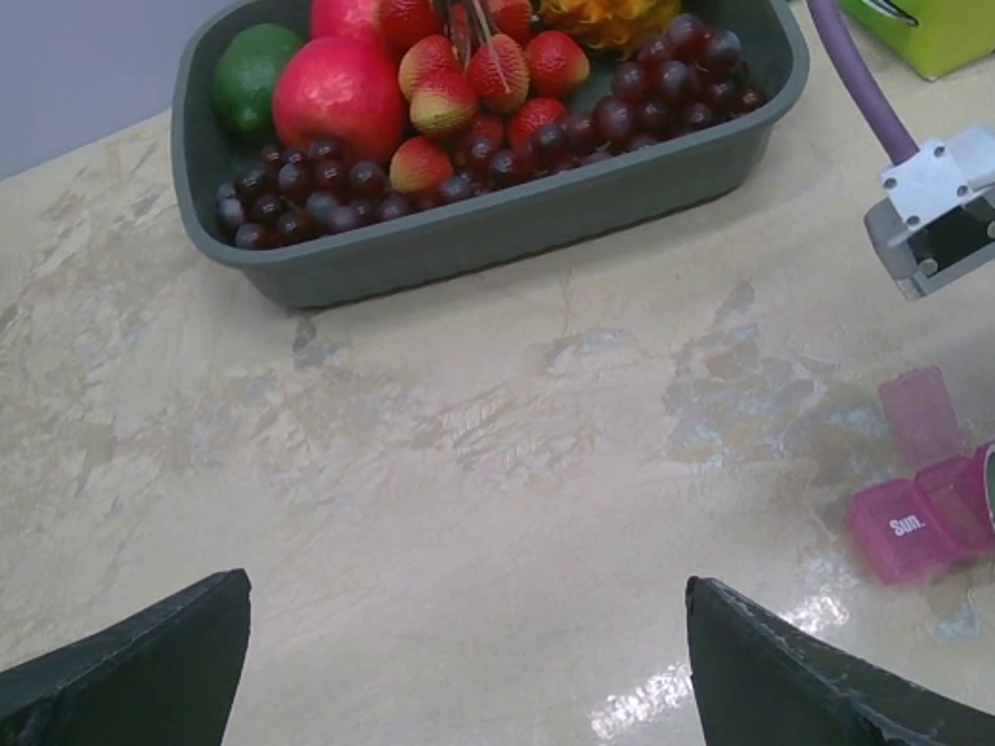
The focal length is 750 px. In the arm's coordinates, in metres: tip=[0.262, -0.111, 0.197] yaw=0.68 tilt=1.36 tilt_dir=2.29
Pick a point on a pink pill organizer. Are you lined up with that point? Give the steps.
Pink pill organizer: pixel (921, 525)
Going straight down, the gripper lands at: (561, 743)
Offset right in the picture ~ 0.153 m
Offset up in the picture ~ 0.077 m
Picture right, in the arm's axes = (cos(yaw), sin(yaw)) = (cos(0.68), sin(0.68)) = (0.778, 0.629)
Picture up, in the arm's axes = (-sin(yaw), cos(yaw)) = (-0.629, 0.778)
Move = offset right * picture right + offset up * picture up = 0.153 * (0.778, 0.629) + 0.077 * (-0.629, 0.778) = (0.071, 0.156) m
Target = tip + move = (0.262, -0.111) + (0.071, 0.156) = (0.333, 0.045) m
Distance to move = sqrt(0.071**2 + 0.156**2) = 0.171 m
Lined up (within 0.02 m)? 0.171 >= 0.02, so no
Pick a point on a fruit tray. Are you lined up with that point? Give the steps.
Fruit tray: pixel (597, 199)
Going straight down, the gripper lands at: (561, 743)
Offset right in the picture ~ 0.035 m
Offset up in the picture ~ 0.265 m
Picture right, in the arm's axes = (cos(yaw), sin(yaw)) = (cos(0.68), sin(0.68)) = (0.778, 0.629)
Picture up, in the arm's axes = (-sin(yaw), cos(yaw)) = (-0.629, 0.778)
Move = offset right * picture right + offset up * picture up = 0.035 * (0.778, 0.629) + 0.265 * (-0.629, 0.778) = (-0.139, 0.228) m
Target = tip + move = (0.262, -0.111) + (-0.139, 0.228) = (0.123, 0.117) m
Distance to move = sqrt((-0.139)**2 + 0.228**2) = 0.267 m
Lined up (within 0.02 m)? 0.267 >= 0.02, so no
